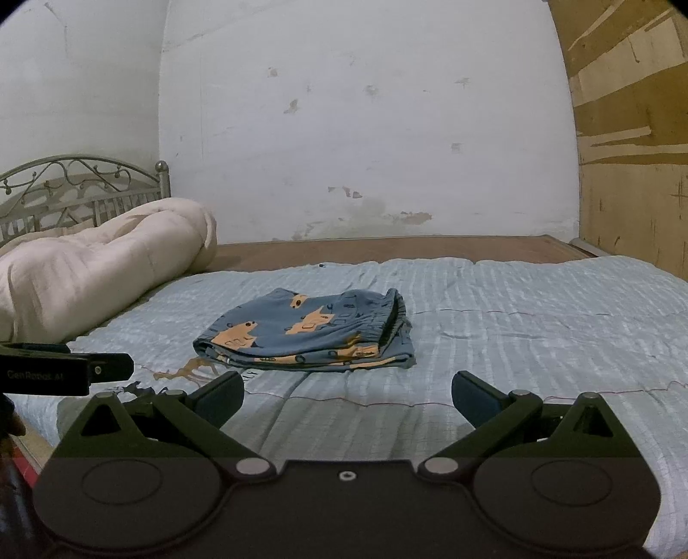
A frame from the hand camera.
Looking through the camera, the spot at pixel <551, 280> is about 0.484 meters away.
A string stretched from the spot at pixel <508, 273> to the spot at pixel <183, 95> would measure 2.001 meters.
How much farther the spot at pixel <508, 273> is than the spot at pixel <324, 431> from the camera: 0.317 meters.
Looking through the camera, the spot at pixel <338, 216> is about 1.511 meters away.
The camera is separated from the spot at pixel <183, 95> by 1.490 meters.
